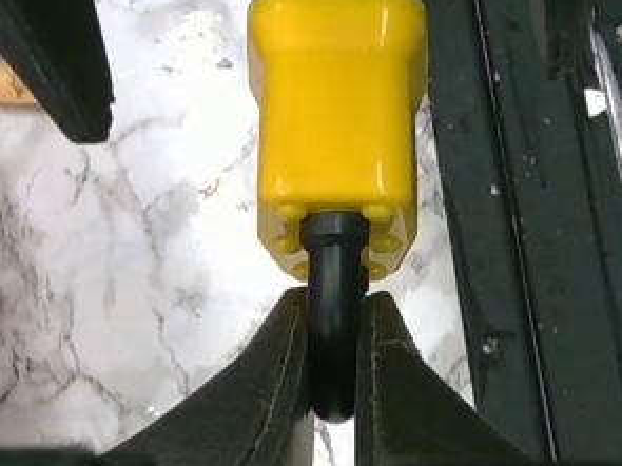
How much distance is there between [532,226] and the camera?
1.434 feet

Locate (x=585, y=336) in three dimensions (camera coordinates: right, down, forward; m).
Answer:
(0.145, 0.055, 0.427)

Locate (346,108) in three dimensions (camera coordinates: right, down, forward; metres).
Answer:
(0.005, -0.018, 0.119)

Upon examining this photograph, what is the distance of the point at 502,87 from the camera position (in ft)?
1.473

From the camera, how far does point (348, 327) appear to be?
123 mm

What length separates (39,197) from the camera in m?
0.456

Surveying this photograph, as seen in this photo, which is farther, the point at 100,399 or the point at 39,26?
the point at 100,399

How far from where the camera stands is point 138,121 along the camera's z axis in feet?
1.504

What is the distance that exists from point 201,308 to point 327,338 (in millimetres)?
327

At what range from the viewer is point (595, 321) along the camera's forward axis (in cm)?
42.8

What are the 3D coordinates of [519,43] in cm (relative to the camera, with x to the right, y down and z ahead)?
(11.7, -10.6, 45.2)

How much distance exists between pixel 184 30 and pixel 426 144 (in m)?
0.149

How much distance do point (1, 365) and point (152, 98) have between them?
0.162 meters

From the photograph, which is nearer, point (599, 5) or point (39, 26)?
point (39, 26)

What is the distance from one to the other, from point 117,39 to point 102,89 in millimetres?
343

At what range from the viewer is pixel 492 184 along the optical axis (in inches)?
17.56

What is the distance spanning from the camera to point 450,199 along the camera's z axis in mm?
446

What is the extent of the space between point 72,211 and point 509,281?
0.237m

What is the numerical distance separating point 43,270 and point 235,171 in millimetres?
114

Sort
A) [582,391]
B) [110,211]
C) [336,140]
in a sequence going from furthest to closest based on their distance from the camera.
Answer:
[110,211] > [582,391] > [336,140]

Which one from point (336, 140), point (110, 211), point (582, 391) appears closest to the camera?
point (336, 140)

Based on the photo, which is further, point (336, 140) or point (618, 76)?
point (618, 76)

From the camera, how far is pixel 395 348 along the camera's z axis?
0.112 m
